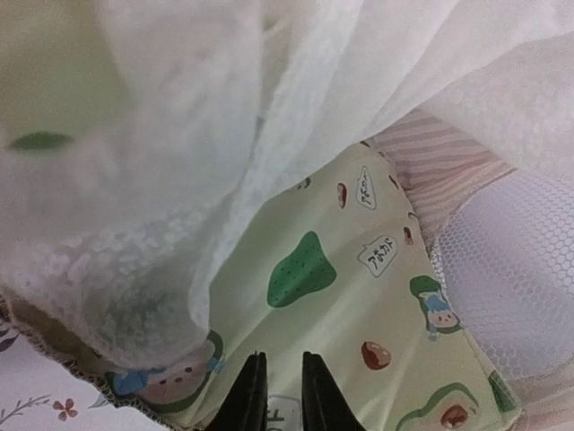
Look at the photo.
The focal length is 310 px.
Which is farther out, the pale green printed cushion at pixel 358,296 or the spot at 405,225? The spot at 405,225.
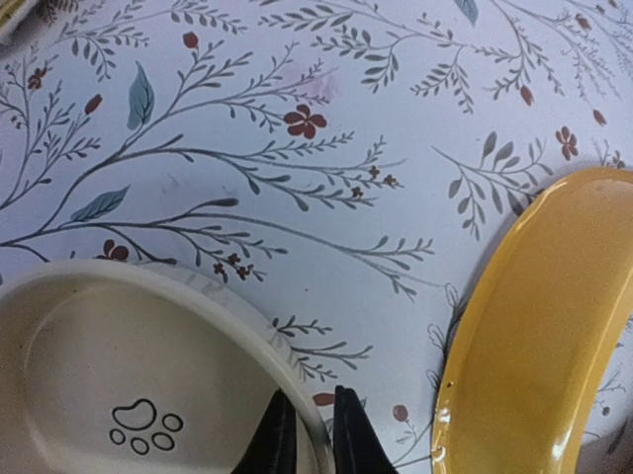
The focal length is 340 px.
Which is farther out, the cream bowl at pixel 119,375 or the spot at 385,23? The spot at 385,23.
